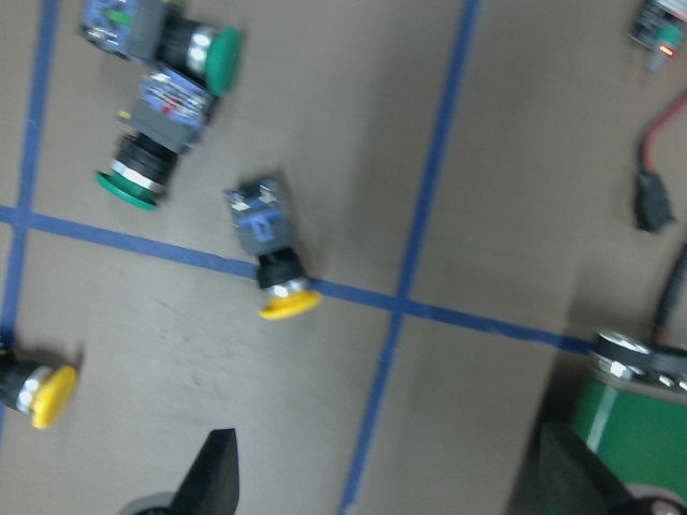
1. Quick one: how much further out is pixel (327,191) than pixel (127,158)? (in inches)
Around 1.7 in, I think.
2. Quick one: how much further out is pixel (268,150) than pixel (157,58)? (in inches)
Around 1.6 in, I think.
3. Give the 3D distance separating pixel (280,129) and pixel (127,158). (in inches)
The distance is about 3.6 in.
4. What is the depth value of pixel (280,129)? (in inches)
Maybe 12.2 in.
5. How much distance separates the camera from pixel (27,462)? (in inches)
That's 13.1 in.
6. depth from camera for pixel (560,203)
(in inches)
Somewhere near 13.2 in.
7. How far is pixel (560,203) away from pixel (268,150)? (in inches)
That's roughly 7.7 in.
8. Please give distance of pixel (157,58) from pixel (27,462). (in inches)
Close to 10.9 in.
